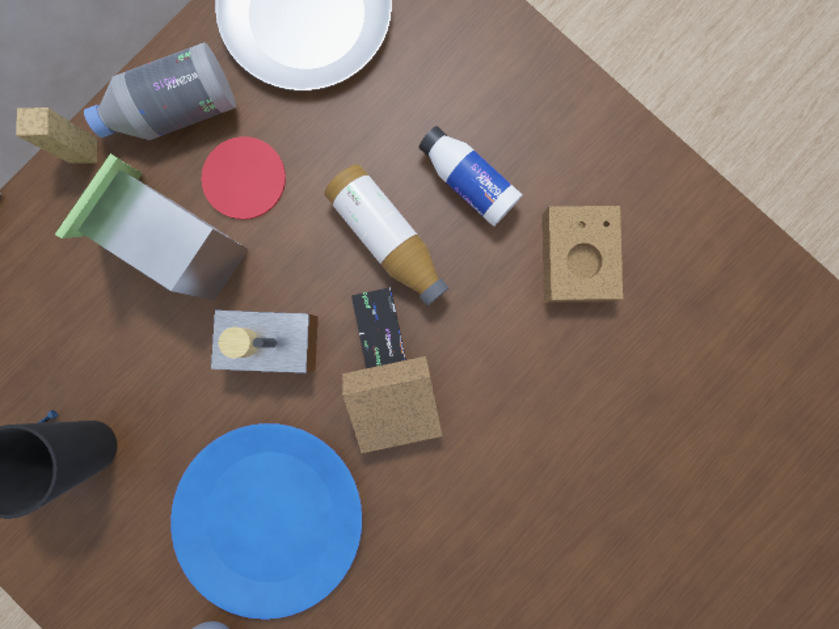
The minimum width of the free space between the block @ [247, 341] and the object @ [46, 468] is 13 cm.
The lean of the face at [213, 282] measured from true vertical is 0°.
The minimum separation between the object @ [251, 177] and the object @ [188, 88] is 3 cm.
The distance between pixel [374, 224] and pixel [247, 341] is 17 cm.
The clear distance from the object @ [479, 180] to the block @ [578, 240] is 3 cm.
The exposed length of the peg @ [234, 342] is 3 cm.
